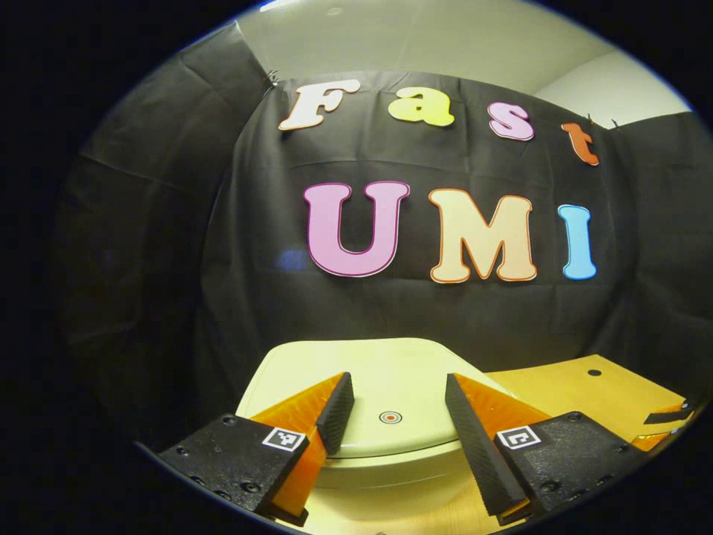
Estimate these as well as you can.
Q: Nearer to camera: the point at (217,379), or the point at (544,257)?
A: the point at (544,257)
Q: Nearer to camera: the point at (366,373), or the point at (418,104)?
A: the point at (366,373)
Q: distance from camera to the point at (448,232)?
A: 589 mm
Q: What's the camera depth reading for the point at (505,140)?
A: 552 mm
